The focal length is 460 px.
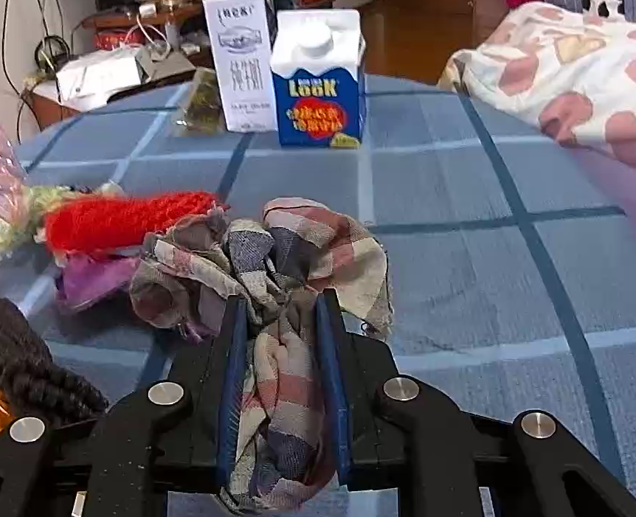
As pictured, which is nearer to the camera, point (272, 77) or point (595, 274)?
point (595, 274)

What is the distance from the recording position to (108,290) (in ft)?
0.717

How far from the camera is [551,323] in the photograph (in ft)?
0.693

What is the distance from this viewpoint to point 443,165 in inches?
13.22

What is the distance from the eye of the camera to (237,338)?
9.8 centimetres

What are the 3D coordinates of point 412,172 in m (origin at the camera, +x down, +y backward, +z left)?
(-0.063, -0.334, -0.072)

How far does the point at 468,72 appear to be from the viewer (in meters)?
0.659

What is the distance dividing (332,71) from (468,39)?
3094mm

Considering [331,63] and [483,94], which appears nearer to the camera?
[331,63]

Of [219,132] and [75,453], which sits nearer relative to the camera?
[75,453]

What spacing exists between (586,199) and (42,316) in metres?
0.369

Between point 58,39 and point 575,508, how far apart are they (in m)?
1.736

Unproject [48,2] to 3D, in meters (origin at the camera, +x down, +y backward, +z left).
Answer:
(-0.872, -1.202, 0.938)

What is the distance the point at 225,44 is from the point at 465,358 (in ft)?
1.027

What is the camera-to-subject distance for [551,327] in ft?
0.686

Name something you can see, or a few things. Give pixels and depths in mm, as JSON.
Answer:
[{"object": "dark knitted strip", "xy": [21, 366], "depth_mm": 162}, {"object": "round table", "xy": [487, 224], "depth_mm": 279}, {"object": "wadded plaid rag", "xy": [275, 268], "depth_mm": 131}]

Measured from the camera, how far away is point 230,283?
11.9 centimetres

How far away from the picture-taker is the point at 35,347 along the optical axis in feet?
0.594
